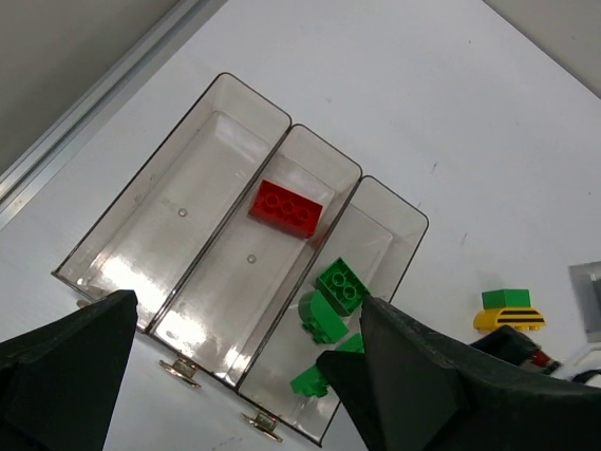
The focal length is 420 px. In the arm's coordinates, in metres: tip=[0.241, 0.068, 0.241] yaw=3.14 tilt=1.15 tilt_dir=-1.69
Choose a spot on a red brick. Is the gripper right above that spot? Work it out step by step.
Red brick: at (286, 206)
Going straight down, the gripper lands at: (188, 339)
Offset right in the image ≈ 0.084 m
Offset up in the image ≈ 0.124 m
Image right, in the arm's axes = (cos(yaw), sin(yaw)) = (cos(3.14), sin(3.14)) = (-1.000, 0.002)
Image up, in the arm's axes = (-sin(yaw), cos(yaw)) = (-0.002, -1.000)
Move = offset right × image right + offset up × image up = 0.084 × (-1.000, 0.002) + 0.124 × (-0.002, -1.000) = (-0.084, -0.124) m
Goal = tip + move = (0.241, 0.068) + (-0.084, -0.124) = (0.157, -0.056) m
Distance to move = √((-0.084)² + (-0.124)²) = 0.150 m
Lined up (within 0.02 m)? 0.150 ≥ 0.02, so no
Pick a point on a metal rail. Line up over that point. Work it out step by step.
Metal rail: at (52, 158)
Going straight down, the gripper lands at: (188, 339)
Offset right in the image ≈ -0.132 m
Offset up in the image ≈ 0.160 m
Image right, in the arm's axes = (cos(yaw), sin(yaw)) = (cos(3.14), sin(3.14)) = (-1.000, 0.002)
Image up, in the arm's axes = (-sin(yaw), cos(yaw)) = (-0.002, -1.000)
Move = offset right × image right + offset up × image up = -0.132 × (-1.000, 0.002) + 0.160 × (-0.002, -1.000) = (0.132, -0.160) m
Goal = tip + move = (0.241, 0.068) + (0.132, -0.160) = (0.373, -0.092) m
Distance to move = √(0.132² + (-0.160)²) = 0.207 m
Lined up already (within 0.02 m)? 0.207 ≥ 0.02, so no
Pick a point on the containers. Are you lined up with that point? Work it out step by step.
Containers: at (168, 201)
Going straight down, the gripper lands at: (188, 339)
Offset right in the image ≈ -0.025 m
Offset up in the image ≈ 0.126 m
Image right, in the arm's axes = (cos(yaw), sin(yaw)) = (cos(3.14), sin(3.14)) = (-1.000, 0.002)
Image up, in the arm's axes = (-sin(yaw), cos(yaw)) = (-0.002, -1.000)
Move = offset right × image right + offset up × image up = -0.025 × (-1.000, 0.002) + 0.126 × (-0.002, -1.000) = (0.025, -0.126) m
Goal = tip + move = (0.241, 0.068) + (0.025, -0.126) = (0.266, -0.058) m
Distance to move = √(0.025² + (-0.126)²) = 0.128 m
Lined up (within 0.02 m)? 0.128 ≥ 0.02, so no
